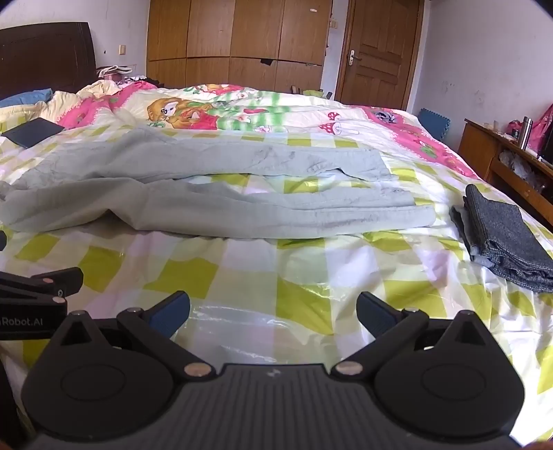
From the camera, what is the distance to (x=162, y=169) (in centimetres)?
37.8

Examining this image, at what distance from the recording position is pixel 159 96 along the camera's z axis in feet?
2.83

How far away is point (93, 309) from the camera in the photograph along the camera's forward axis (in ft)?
0.55

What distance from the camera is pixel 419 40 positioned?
2023 mm

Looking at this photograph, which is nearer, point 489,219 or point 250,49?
point 489,219

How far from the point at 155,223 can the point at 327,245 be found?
0.20 meters

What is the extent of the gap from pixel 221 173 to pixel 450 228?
15.51 inches

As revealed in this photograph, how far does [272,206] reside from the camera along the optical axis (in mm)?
350

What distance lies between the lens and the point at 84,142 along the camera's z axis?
0.49 meters

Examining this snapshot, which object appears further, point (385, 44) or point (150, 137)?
point (385, 44)

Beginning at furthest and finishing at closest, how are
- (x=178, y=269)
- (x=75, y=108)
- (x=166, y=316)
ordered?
(x=75, y=108), (x=178, y=269), (x=166, y=316)

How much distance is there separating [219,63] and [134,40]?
2.777 feet

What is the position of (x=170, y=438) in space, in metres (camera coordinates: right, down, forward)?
(-0.018, 0.038, 0.033)

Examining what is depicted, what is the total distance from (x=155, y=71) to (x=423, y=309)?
269.0 centimetres

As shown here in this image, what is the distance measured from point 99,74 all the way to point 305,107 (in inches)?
54.58

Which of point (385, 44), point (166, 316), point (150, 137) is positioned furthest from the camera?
point (385, 44)

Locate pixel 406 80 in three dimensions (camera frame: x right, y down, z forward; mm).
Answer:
(1575, -1766, 2361)

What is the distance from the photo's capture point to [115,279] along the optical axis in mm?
214

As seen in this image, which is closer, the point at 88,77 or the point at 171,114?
the point at 171,114

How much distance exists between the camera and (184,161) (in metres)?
0.42

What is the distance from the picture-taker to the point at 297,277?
0.24 metres

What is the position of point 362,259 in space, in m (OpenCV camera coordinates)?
(0.101, 0.032, 0.277)

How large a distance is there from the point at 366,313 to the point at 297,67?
7.840 feet
